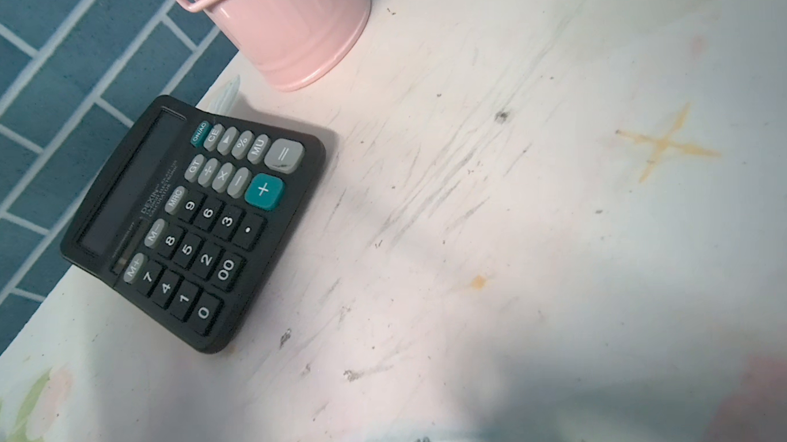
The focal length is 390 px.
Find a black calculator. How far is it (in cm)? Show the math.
Position in the image: (182, 225)
Endpoints: (137, 305), (241, 120)
Span in the image = √((241 − 137)² + (305 − 120)²) = 212 px
True span ≈ 11.6 cm
Distance from the camera = focal length × true span ÷ span in the image = 390 × 11.6 ÷ 212 = 21.3 cm
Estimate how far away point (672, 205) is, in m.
0.124
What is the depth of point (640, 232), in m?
0.126
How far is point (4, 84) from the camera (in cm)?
30.4
